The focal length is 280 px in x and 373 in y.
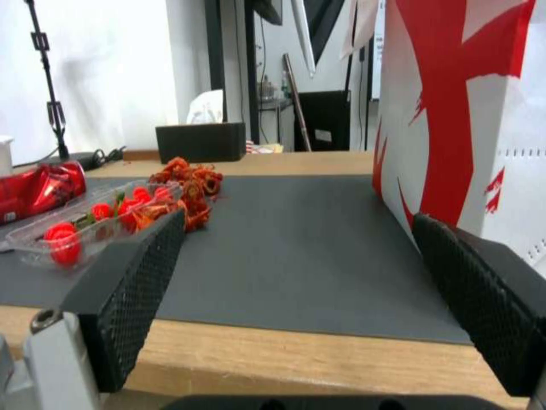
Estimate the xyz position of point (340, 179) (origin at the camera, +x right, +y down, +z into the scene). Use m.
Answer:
(0.132, -0.038, 0.548)

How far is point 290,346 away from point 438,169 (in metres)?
0.167

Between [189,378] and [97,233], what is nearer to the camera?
[189,378]

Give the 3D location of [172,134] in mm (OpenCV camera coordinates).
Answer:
(-281, -145, 760)

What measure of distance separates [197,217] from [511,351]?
1.152 ft

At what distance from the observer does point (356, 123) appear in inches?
104.64

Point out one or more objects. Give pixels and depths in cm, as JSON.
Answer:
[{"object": "bag", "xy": [460, 114], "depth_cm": 20.4}, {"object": "shells", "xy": [190, 184], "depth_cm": 46.4}]

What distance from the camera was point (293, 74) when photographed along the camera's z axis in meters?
2.678

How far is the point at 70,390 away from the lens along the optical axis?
0.228ft

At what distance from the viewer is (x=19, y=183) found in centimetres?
45.6

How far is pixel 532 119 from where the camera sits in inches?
6.59

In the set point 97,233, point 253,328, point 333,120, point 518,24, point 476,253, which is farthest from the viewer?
point 333,120

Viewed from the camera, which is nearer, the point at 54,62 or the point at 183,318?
the point at 183,318

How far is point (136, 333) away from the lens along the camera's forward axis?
0.322ft

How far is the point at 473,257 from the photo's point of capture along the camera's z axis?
0.090m

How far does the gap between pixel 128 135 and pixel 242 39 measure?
690mm

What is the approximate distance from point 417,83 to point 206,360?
10.19 inches

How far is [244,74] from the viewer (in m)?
1.359
